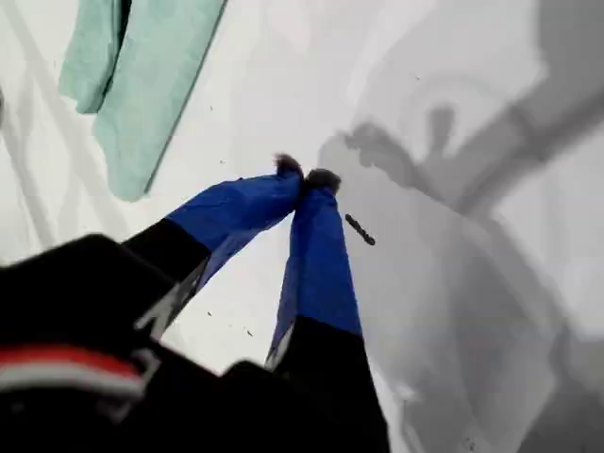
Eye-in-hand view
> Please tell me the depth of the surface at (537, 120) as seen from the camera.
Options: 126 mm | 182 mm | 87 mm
126 mm
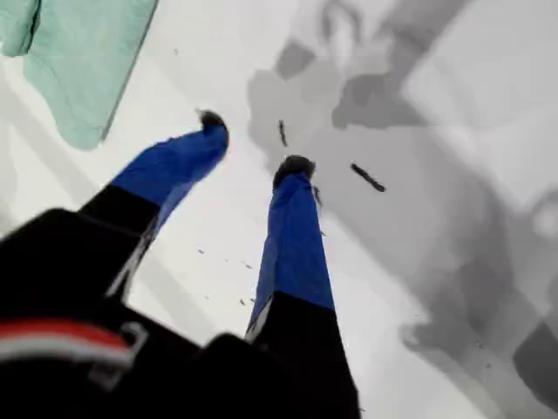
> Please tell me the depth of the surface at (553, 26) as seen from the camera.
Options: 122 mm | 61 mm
122 mm
